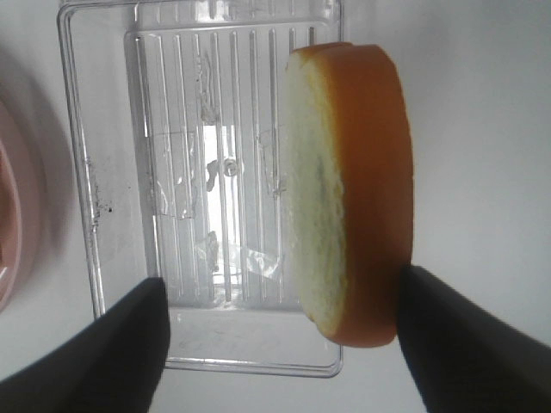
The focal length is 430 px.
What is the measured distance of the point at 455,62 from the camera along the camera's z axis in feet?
0.741

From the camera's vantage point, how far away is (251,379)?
0.287 m

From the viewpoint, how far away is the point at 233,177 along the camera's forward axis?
25.7cm

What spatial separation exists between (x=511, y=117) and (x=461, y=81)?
0.032 metres

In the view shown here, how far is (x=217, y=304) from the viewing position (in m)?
0.277

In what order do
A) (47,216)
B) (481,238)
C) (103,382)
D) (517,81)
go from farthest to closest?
(47,216)
(481,238)
(517,81)
(103,382)

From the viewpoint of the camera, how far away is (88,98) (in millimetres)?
258

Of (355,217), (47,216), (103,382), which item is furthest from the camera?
(47,216)

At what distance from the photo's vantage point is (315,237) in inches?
5.58

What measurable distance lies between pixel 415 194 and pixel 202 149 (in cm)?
12.6

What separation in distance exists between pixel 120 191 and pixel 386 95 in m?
0.203

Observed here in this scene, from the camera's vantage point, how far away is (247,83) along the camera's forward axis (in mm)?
244

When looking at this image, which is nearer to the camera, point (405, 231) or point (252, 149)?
point (405, 231)

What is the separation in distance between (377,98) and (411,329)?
0.059 metres

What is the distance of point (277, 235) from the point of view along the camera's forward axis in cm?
26.1

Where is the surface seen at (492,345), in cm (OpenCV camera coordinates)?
(3.9, 2.8, 7.9)

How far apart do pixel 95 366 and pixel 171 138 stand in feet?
0.637

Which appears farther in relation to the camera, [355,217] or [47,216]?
[47,216]

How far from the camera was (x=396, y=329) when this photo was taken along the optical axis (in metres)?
0.120

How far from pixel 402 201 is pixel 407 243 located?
0.47 inches

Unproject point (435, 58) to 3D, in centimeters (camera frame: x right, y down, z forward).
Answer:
(8.4, -6.9, 22.7)

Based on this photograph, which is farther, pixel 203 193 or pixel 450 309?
pixel 203 193

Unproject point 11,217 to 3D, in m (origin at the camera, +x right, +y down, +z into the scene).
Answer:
(-0.169, 0.017, 0.279)
